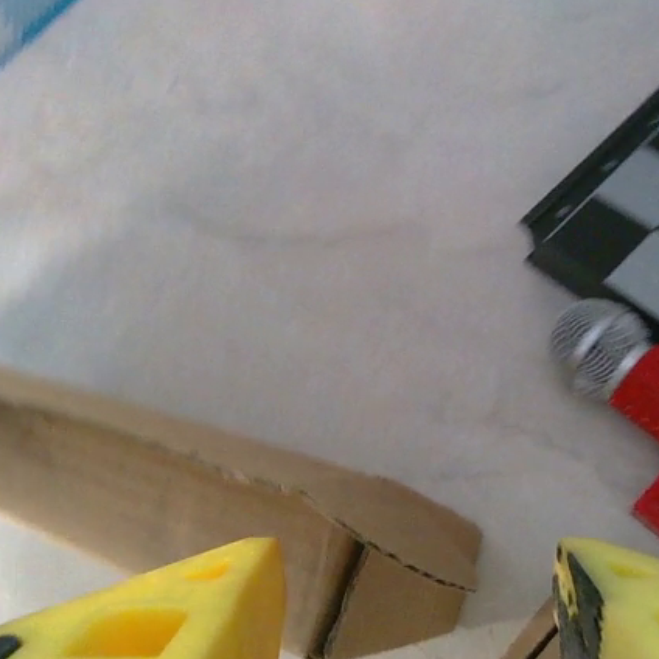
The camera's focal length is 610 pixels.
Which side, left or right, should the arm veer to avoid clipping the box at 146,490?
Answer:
right
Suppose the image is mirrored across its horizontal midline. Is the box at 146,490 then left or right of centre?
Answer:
left
